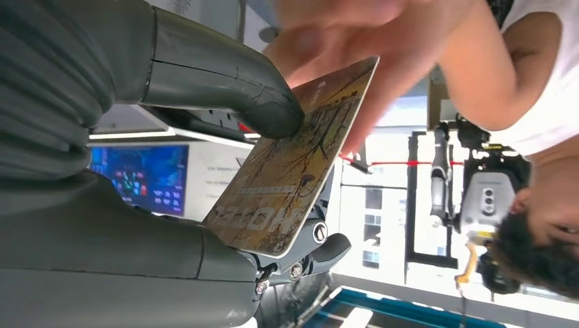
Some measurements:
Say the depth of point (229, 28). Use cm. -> 119.5
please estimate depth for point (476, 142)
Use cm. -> 151.8
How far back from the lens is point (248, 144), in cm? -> 123.9
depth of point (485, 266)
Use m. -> 1.458
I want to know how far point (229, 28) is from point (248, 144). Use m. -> 0.479
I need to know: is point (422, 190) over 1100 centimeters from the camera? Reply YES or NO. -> NO.
